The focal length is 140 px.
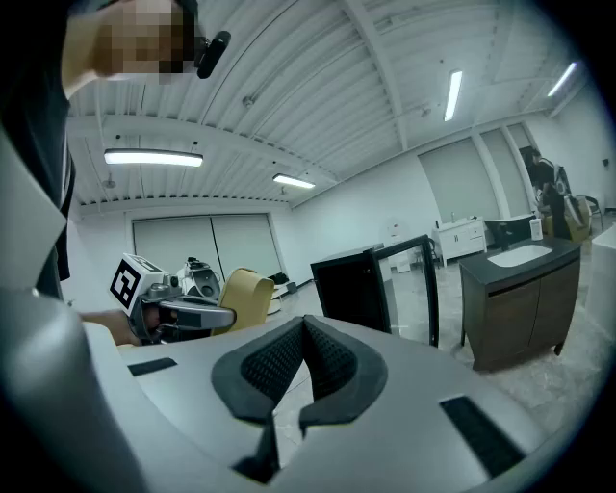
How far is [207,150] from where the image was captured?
172.1 cm

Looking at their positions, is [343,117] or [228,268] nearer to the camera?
[343,117]

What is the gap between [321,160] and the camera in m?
3.014

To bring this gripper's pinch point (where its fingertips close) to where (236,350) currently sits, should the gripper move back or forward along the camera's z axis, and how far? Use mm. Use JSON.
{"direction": "back", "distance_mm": 52}

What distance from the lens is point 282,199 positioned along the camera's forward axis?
4.697 meters

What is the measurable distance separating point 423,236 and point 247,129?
2.347 meters

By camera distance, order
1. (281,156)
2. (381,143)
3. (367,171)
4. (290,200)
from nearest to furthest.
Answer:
(281,156), (381,143), (367,171), (290,200)

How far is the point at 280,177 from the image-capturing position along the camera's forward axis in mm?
2548

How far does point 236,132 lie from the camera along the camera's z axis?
5.311 feet

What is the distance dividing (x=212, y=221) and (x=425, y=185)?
522.1 cm

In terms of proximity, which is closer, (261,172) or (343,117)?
(343,117)

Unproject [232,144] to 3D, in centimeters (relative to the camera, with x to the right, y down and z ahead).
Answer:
(-100.8, -134.7, 163.1)

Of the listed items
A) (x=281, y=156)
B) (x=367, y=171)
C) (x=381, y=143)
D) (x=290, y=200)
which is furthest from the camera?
(x=290, y=200)

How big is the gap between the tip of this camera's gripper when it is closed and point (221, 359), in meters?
0.068

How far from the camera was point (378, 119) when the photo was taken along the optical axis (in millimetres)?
1938

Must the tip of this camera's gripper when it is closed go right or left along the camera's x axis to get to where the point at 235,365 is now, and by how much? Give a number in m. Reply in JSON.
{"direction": "left", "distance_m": 0.021}

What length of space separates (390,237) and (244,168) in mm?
3622

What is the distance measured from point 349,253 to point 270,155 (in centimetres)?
218.4

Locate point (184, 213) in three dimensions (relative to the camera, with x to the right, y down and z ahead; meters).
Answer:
(-2.678, -0.667, 2.603)

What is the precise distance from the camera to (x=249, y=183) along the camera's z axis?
310.3cm

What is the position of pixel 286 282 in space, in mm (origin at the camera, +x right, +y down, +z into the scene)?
(-583, 1127, 4099)

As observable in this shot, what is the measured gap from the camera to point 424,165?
2.686 metres

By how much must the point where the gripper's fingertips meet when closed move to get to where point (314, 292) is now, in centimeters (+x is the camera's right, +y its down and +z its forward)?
(20.9, 122.0, 358.3)

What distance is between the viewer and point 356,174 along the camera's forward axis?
371.3 cm

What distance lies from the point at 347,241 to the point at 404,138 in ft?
9.520

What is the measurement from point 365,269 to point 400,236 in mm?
3195

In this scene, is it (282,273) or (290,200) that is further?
(290,200)
